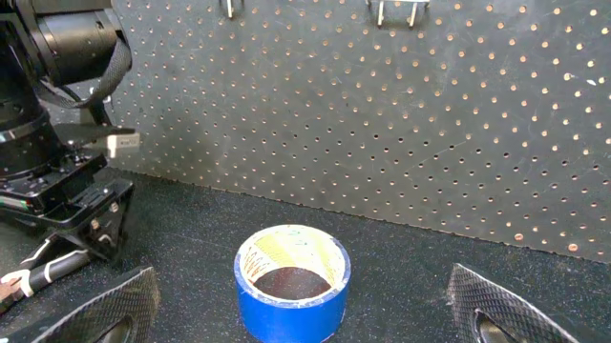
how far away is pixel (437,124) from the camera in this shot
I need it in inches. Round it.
12 inches
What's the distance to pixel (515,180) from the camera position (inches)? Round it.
12 inches
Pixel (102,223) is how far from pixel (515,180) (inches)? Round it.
16 inches
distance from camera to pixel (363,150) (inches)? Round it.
14 inches
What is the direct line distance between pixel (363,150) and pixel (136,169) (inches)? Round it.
13 inches
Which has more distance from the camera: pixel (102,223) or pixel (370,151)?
pixel (370,151)
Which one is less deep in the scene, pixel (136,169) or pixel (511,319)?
pixel (511,319)
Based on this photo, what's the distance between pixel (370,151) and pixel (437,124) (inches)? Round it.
3 inches
